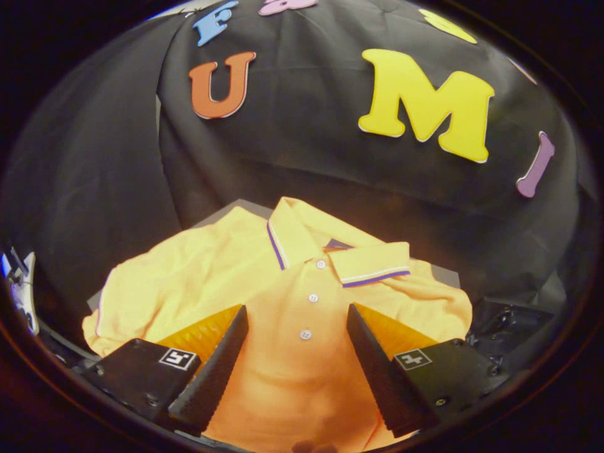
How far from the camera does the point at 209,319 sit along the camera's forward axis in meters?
0.11

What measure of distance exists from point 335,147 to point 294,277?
467 millimetres

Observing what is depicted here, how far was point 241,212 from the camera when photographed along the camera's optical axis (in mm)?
266

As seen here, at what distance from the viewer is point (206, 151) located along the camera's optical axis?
0.66 m

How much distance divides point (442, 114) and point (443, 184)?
0.742 ft

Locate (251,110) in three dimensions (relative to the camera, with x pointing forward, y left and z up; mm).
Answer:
(515, 156, 414)

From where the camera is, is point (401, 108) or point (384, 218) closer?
point (401, 108)

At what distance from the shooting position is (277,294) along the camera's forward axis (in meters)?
0.16

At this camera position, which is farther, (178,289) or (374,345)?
(178,289)

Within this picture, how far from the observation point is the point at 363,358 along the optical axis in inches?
3.62

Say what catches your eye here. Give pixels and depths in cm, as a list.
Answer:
- orange-yellow polo shirt [189, 283]: 15.8 cm

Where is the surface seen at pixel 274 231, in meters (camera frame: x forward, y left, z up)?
(0.222, 0.030, -0.006)

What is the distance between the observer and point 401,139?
433mm

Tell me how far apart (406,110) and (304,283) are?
51.0 cm

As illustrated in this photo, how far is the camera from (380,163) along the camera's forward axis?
497 millimetres

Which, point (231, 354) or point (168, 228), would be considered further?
point (168, 228)

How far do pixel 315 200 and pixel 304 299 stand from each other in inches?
20.45

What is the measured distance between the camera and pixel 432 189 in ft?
1.57
